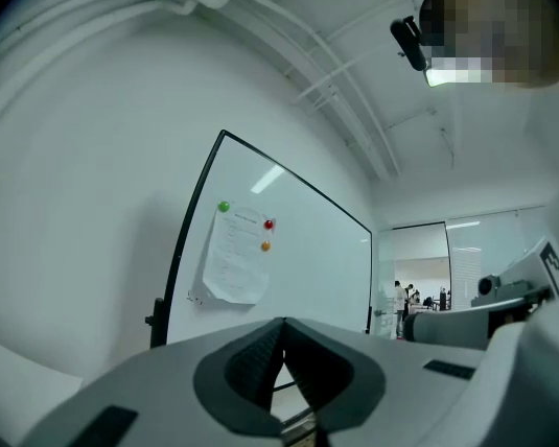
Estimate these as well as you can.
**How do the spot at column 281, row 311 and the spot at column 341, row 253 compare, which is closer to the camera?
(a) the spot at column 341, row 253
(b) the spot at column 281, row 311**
b

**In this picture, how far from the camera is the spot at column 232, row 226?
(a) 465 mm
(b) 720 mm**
a

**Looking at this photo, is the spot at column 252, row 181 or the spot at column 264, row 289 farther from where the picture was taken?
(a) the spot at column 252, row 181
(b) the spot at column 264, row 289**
a

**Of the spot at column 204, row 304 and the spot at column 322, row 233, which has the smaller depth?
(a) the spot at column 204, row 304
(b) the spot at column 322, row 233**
a

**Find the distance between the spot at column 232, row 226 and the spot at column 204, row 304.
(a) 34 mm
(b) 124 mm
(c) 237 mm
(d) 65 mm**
c

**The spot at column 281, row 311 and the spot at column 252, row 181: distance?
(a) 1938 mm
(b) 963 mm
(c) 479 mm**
c

